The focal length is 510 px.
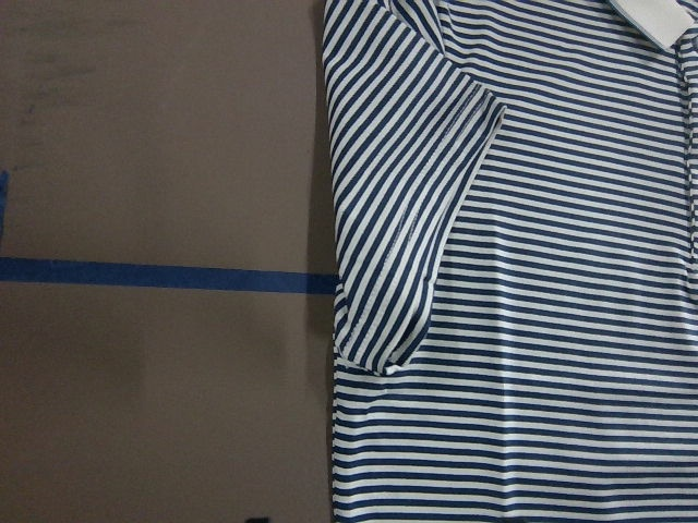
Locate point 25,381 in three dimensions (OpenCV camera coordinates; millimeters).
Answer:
(-136, 49, 212)

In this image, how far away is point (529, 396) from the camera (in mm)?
261

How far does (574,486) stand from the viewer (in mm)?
260

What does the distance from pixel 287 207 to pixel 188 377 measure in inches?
3.61

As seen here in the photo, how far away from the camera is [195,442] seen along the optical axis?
22.5cm

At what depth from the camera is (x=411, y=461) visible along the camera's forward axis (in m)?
0.24

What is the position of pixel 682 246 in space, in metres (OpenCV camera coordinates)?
(0.196, -0.010, 0.299)

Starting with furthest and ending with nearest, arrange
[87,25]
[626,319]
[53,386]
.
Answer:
[626,319], [87,25], [53,386]

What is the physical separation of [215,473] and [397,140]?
179 millimetres

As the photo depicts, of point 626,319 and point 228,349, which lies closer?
point 228,349

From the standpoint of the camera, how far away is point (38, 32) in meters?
0.23

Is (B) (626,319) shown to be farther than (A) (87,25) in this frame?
Yes

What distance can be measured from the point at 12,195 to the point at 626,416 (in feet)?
1.05

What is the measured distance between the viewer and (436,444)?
0.24 metres

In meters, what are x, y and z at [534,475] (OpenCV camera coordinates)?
(0.094, 0.107, 0.256)

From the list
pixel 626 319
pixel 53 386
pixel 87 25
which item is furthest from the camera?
pixel 626 319

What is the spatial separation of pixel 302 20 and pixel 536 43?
0.449 ft

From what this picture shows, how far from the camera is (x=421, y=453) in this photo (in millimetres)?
243

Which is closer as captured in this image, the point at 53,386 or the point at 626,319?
the point at 53,386

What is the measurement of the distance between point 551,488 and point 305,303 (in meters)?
0.16

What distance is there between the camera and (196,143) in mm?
243

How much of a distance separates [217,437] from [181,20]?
0.20 meters

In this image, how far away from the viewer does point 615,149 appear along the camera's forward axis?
29.6cm
